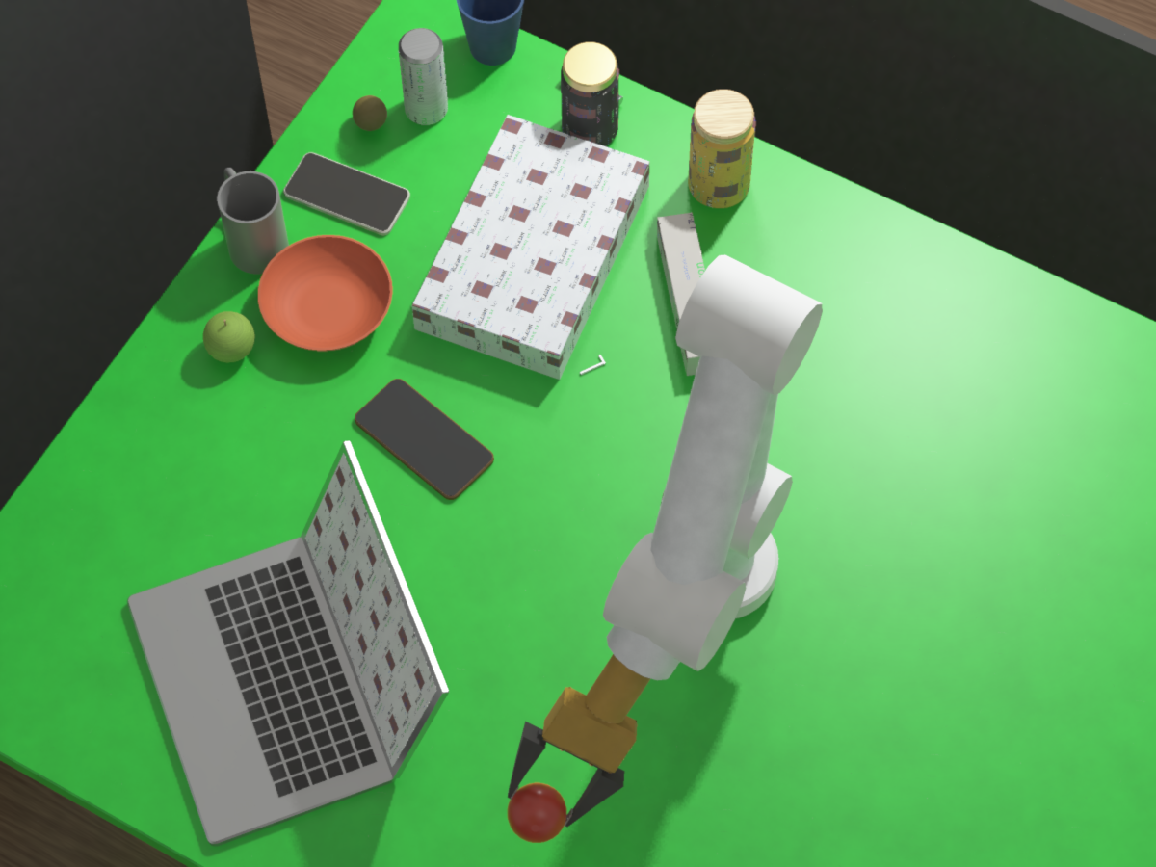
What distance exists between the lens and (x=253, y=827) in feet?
9.460

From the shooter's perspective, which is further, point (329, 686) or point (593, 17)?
point (593, 17)

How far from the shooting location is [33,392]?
366.9cm

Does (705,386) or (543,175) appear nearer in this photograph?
(705,386)

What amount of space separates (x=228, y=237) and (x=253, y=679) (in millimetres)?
544

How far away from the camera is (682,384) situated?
10.330 feet

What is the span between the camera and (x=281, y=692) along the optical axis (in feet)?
9.697

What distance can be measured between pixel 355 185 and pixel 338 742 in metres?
0.720

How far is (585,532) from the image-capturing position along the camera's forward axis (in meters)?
3.059

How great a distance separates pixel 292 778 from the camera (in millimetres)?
2908

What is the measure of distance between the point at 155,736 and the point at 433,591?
1.128 feet

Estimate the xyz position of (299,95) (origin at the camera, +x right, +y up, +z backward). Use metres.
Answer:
(-0.426, 0.516, -4.144)

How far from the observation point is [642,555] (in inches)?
103.77

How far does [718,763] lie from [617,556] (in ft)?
0.886

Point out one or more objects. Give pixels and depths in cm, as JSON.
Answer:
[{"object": "bowl", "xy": [325, 293], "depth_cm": 320.6}, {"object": "jar", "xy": [590, 93], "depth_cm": 320.0}]

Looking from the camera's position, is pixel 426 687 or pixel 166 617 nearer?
pixel 426 687

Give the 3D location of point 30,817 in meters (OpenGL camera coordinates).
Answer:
(-0.726, -0.509, -3.596)

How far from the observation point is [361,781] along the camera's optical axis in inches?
114.45
